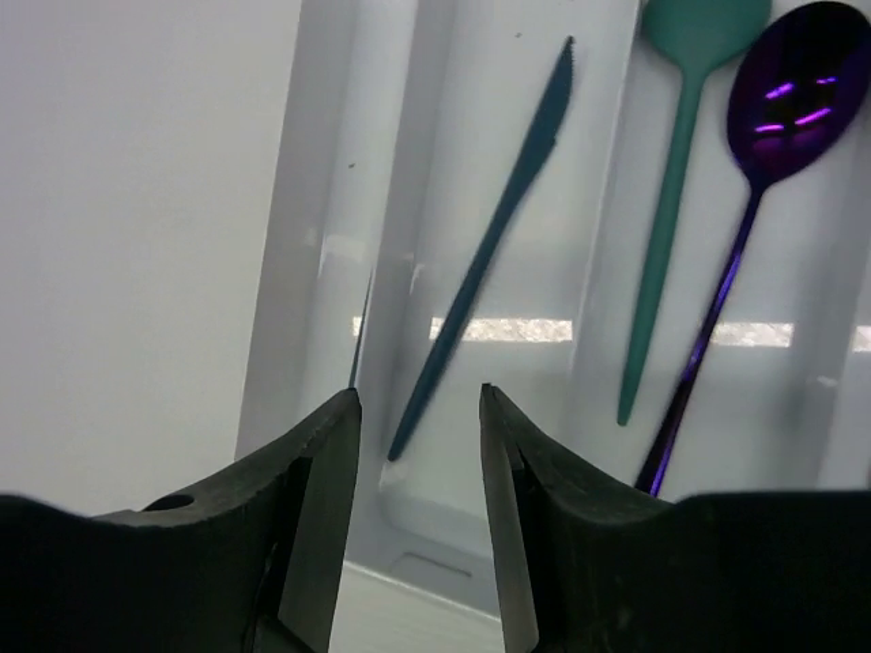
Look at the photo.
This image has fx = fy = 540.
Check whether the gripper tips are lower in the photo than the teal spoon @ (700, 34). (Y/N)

Y

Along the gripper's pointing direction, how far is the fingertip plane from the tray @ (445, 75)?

15.8 centimeters

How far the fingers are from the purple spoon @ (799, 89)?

16.0 centimeters

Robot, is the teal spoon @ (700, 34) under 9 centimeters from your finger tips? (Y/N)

N

